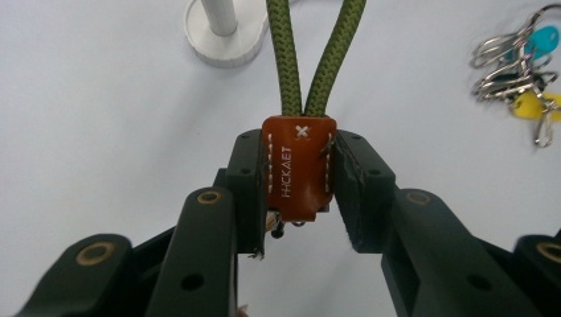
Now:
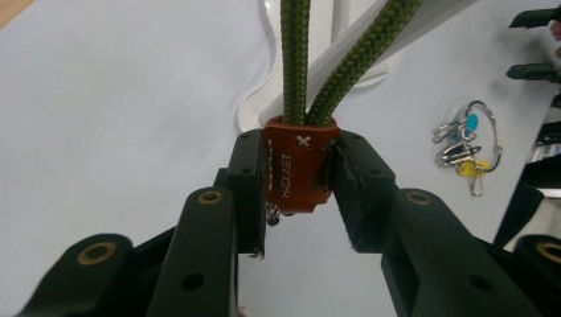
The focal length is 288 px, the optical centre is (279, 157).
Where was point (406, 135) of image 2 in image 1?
[427, 54]
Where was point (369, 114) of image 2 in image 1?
[370, 24]
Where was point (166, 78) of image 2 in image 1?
out of view
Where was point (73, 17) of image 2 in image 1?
out of view
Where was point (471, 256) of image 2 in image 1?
on the gripper
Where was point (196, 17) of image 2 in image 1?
out of view
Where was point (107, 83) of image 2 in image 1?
out of view
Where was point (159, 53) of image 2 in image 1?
out of view
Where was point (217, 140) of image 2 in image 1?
[167, 50]
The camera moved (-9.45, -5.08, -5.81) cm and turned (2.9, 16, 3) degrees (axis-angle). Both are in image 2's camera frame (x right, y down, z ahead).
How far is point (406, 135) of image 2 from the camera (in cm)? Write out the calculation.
Match in image 1: (427, 54)
Lens distortion: small
With the camera's turn undone = (427, 54) rotated by (-2.9, -16, -3) degrees = (330, 74)
Parallax in x = 330 − 406 = -76 px
Pixels from centre = 330 − 279 = 51 px
Depth = (focal length × move right − pixels from centre × move ahead) / parallax = (288 × (-9.45) − 51 × (-5.81)) / (-76) = (-2721.6 − (-296.31)) / (-76) = -2425.29 / (-76) = 31.9 cm
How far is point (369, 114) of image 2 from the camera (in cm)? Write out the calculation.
Match in image 1: (370, 24)
Lens distortion: small
With the camera's turn undone = (370, 24) rotated by (-2.9, -16, -3) degrees = (280, 44)
Parallax in x = 280 − 369 = -89 px
Pixels from centre = 280 − 279 = 1 px
Depth = (focal length × move right − pixels from centre × move ahead) / parallax = (288 × (-9.45) − 1 × (-5.81)) / (-89) = (-2721.6 − (-5.81)) / (-89) = -2715.79 / (-89) = 30.5 cm
